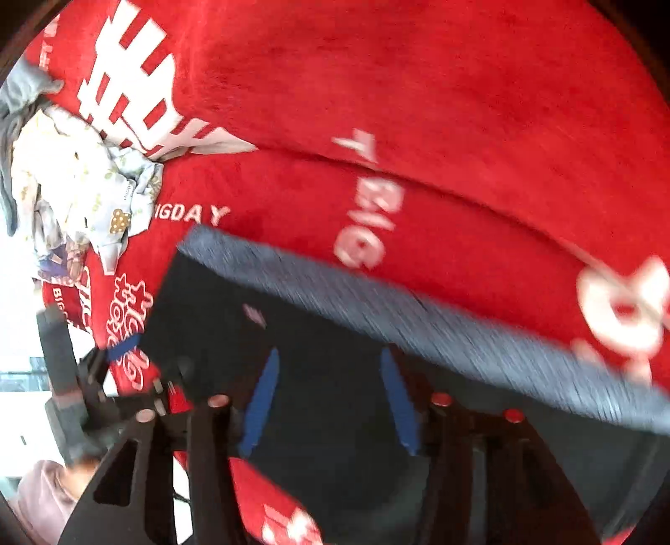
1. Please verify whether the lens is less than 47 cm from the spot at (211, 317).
yes
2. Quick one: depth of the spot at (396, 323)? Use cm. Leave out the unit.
16.5
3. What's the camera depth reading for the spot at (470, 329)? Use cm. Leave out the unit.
14.4
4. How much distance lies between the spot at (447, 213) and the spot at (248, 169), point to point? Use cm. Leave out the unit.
23.0
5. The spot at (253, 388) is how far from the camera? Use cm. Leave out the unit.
8.4
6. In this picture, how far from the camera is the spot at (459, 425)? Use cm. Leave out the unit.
6.2
